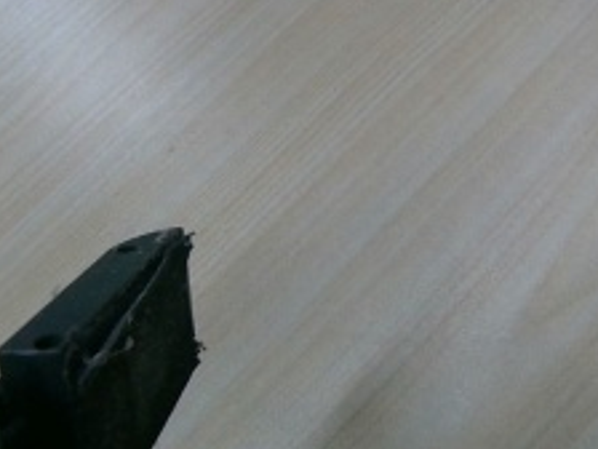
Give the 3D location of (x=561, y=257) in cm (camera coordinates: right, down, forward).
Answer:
(6.0, 0.8, 12.5)

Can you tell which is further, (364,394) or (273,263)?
(273,263)

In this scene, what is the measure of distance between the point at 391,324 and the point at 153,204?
0.086 m

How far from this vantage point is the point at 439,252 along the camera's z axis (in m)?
0.138

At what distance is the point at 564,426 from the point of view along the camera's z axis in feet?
0.362

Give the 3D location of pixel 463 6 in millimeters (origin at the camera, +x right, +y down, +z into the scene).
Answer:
(50, -67, 171)

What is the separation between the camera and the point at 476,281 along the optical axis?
0.131 m

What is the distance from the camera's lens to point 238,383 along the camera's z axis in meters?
0.143

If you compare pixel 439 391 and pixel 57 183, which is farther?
pixel 57 183

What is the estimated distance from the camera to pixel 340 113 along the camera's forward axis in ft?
0.558

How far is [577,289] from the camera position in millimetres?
121

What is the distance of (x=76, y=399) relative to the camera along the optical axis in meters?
0.067

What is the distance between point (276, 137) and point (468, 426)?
9.9cm

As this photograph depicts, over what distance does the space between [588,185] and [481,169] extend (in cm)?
2.6

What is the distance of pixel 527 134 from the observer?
0.469ft

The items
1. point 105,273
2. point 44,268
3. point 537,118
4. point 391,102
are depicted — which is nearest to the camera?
point 105,273

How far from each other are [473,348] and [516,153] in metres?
0.051

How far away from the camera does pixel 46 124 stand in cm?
22.2

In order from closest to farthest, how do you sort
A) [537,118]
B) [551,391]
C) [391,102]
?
[551,391] < [537,118] < [391,102]

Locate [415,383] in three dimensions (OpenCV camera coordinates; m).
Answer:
(0.026, 0.035, 0.126)

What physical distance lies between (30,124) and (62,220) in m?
0.053

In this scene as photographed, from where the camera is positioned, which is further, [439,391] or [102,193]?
[102,193]

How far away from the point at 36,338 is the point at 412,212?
9.8 cm
